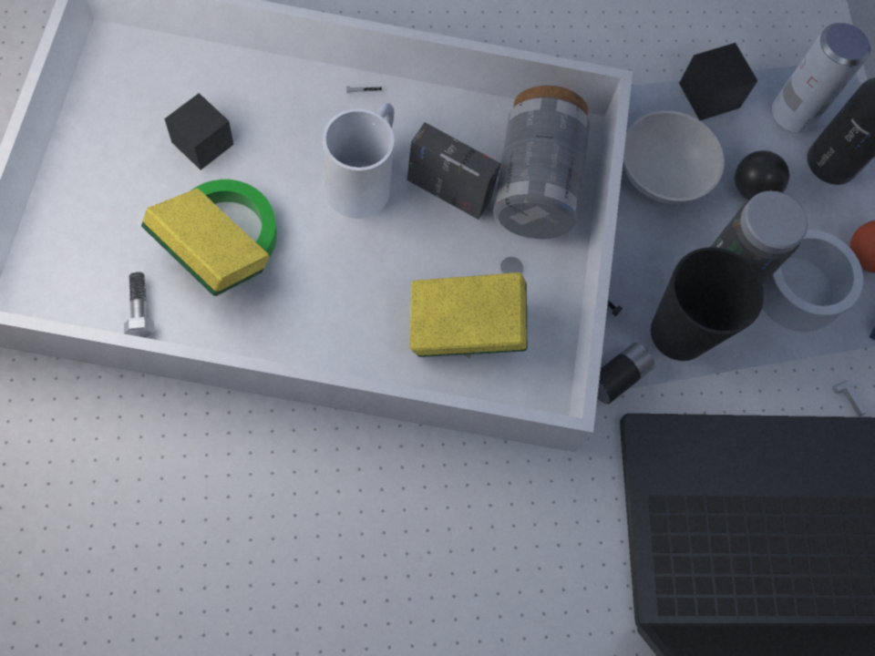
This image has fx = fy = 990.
Tell me how far it is between the box at [452, 170] and the mug at [358, 148]. Reply in plain English.
Straight line: 11.0 cm.
Camera distance of the surface at [593, 7]? Reply in plain English.
About 117.0 cm from the camera.
What is the distance between the camera and the cube at [200, 131]? Reply in plain English.
100.9 cm from the camera.
Guess how far the surface at [799, 193] is from the lens. Reply in plain English.
About 110.1 cm from the camera.
Distance of the sponge at [204, 241] from camera < 46 cm? (yes/no)
no
What is the Euclidean distance between the surface at [593, 7] and the cube at [200, 131]? Reply in plain English.
About 48.8 cm.
Please tell me the depth of the box at [452, 170] as seen from the camera. Reply in plain English.
It's about 99.4 cm away.
Given 200 cm, is the mug at [358, 148] nearer the camera than that? (yes/no)
yes
